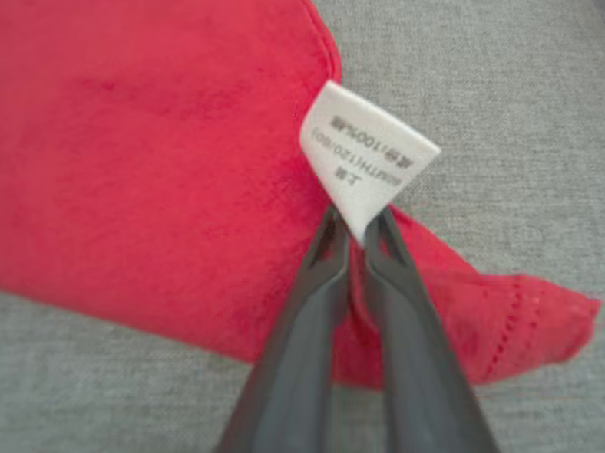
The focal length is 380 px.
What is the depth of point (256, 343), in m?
0.082
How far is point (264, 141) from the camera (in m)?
0.100
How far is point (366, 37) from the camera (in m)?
0.132
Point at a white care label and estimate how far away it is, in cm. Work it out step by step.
Pixel: (365, 152)
Edge pixels: (305, 115), (397, 194)
Apparent size = sqrt((397 - 305)^2 + (194 - 115)^2) = 121 px
True size: about 2.5 cm
Depth = focal length * true size / apparent size = 380 * 2.5 / 121 = 7.9 cm
